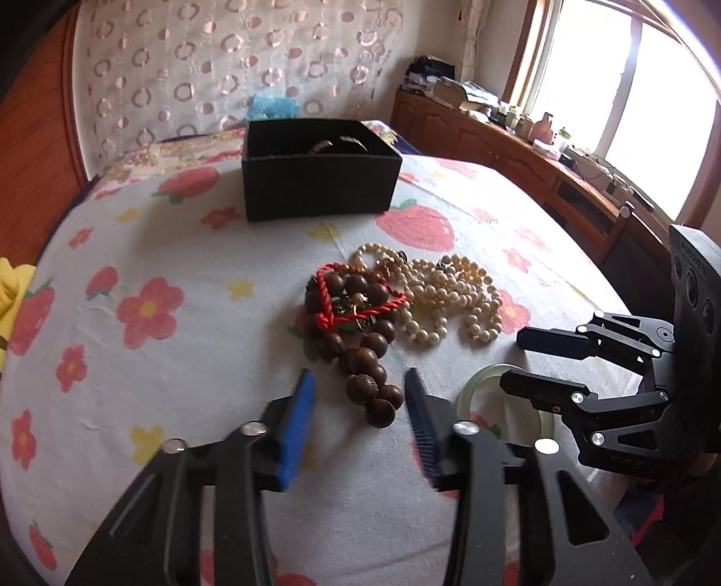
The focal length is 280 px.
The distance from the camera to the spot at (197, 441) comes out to 10.5 cm.
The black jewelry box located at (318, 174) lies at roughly 19.3 cm from the camera.
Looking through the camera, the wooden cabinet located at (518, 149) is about 107.7 cm away.
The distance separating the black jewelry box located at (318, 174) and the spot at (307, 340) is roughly 12.7 cm.
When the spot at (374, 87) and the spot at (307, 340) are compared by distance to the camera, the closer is the spot at (307, 340).
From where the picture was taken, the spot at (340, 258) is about 19.8 cm away.
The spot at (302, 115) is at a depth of 167.5 cm.
